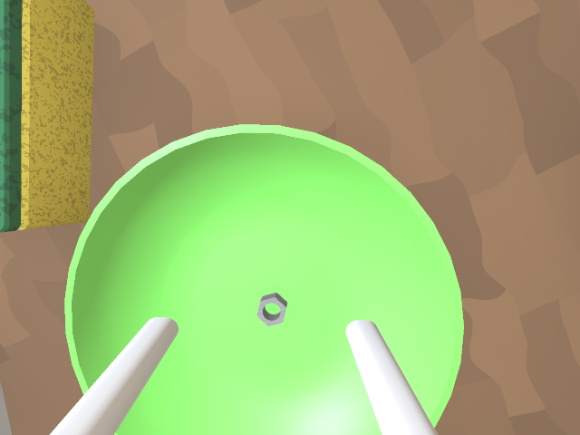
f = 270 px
The Euclidean distance from the bowl at (246, 246) to the nut at (266, 314) measures 3.4cm.
The camera is separated from the bowl at (246, 246) by 13.3cm.
The spot at pixel (546, 213) is at a depth of 12.6cm.
